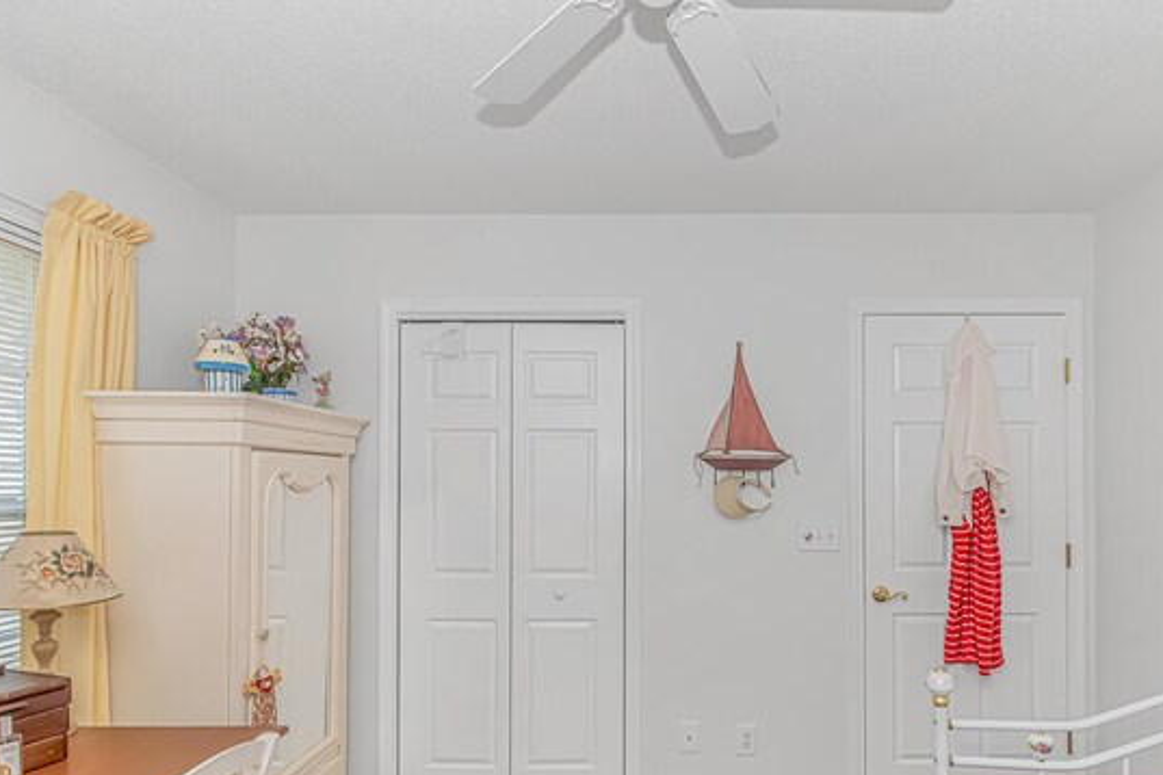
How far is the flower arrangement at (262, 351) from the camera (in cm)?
279.1
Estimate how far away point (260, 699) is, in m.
2.348
